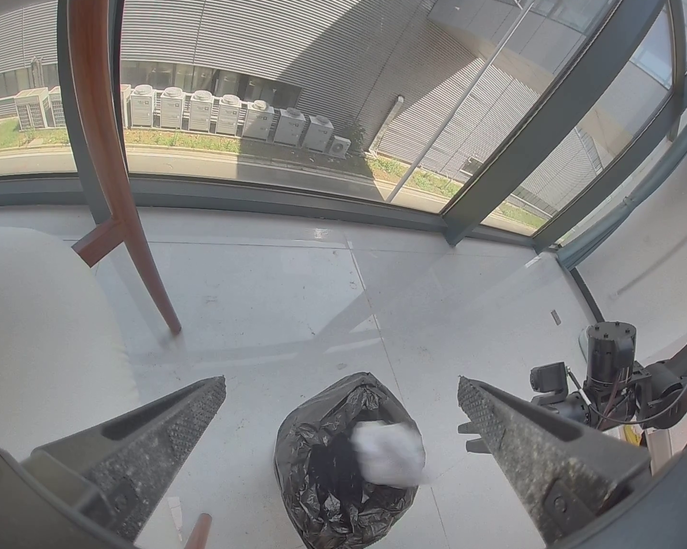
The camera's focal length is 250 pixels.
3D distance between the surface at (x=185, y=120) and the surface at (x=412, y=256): 920 mm
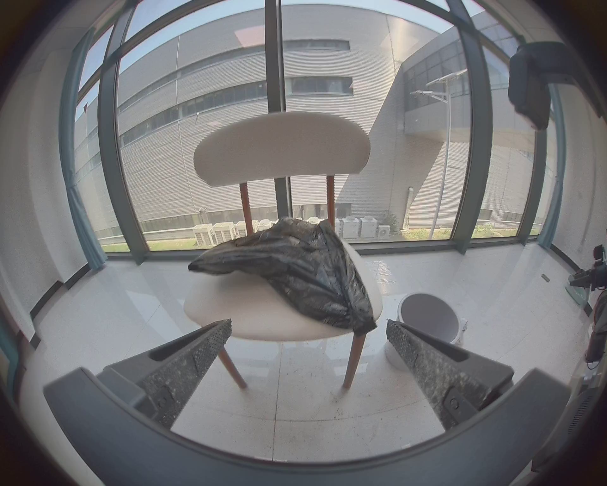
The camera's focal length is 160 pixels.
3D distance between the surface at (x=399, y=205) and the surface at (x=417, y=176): 236 mm
